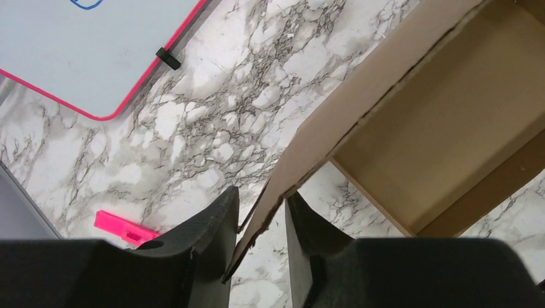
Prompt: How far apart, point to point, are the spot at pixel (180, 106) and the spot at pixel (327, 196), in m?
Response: It's about 0.235 m.

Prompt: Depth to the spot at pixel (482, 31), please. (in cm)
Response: It's 30.1 cm away.

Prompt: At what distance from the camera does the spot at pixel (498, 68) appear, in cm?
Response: Looks like 29.9 cm.

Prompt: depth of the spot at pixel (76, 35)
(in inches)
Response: 12.6 in from the camera.

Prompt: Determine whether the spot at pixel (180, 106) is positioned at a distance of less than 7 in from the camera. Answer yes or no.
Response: no

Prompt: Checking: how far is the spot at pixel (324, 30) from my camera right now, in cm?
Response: Depth: 34.3 cm.

